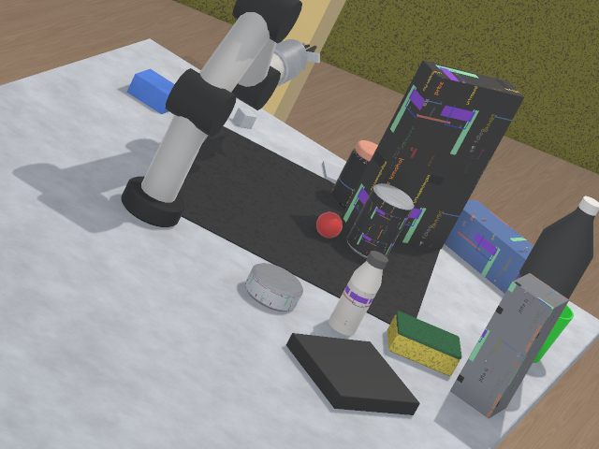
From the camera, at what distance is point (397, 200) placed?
3.408m

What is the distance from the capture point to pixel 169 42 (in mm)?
6326

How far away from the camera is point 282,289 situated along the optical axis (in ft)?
10.207

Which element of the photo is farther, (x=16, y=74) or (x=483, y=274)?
(x=16, y=74)

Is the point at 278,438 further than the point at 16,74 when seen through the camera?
No

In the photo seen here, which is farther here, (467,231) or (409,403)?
(467,231)

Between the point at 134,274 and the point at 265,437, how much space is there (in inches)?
14.73

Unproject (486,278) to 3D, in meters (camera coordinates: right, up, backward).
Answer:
(0.322, -0.093, -3.599)

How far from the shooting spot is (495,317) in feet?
10.152

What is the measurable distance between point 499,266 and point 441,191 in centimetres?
16.8

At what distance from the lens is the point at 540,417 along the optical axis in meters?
5.196

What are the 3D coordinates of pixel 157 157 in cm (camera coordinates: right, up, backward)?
(-21.5, 10.2, -317.1)

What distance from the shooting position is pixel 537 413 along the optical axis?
5.208 m

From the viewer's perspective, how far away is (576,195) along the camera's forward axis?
6768 mm

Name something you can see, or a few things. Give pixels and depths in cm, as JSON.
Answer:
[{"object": "block", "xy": [244, 118], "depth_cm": 368.9}, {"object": "box", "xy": [489, 244], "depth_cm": 358.6}]

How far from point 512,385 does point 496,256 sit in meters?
0.487

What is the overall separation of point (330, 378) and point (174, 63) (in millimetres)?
1046

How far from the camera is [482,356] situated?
3115mm
